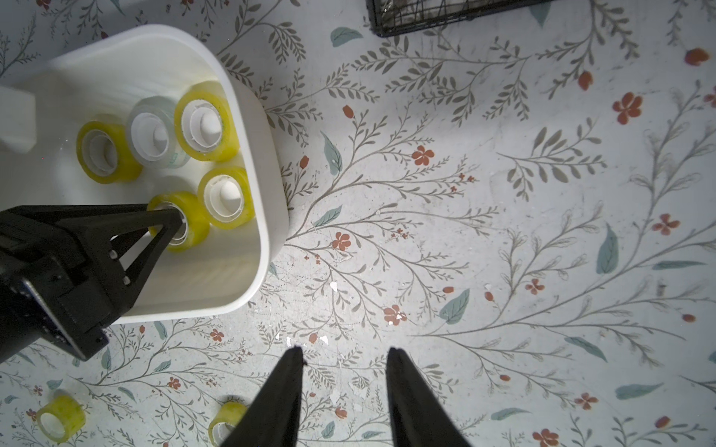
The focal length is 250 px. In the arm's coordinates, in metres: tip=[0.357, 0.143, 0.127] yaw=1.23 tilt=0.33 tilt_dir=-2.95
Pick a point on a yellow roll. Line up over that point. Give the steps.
Yellow roll: pixel (105, 159)
Spot straight below the gripper: (374, 256)
Gap right in the picture ≈ -0.247 m
Gap up in the picture ≈ 0.076 m
Picture right, in the arm's axes = (cos(yaw), sin(yaw)) = (cos(1.23), sin(1.23)) = (0.334, 0.942)
Picture up, in the arm's axes = (-sin(yaw), cos(yaw)) = (-0.942, 0.334)
Move = gap right × picture right + gap up × picture up = -0.247 × (0.334, 0.942) + 0.076 × (-0.942, 0.334) = (-0.154, -0.207) m
Goal = tip + move = (0.357, 0.143) + (-0.154, -0.207) = (0.203, -0.064) m
Distance to move = √((-0.154)² + (-0.207)²) = 0.258 m
Lined up before the move (within 0.02 m)? 0.258 ≥ 0.02, so no
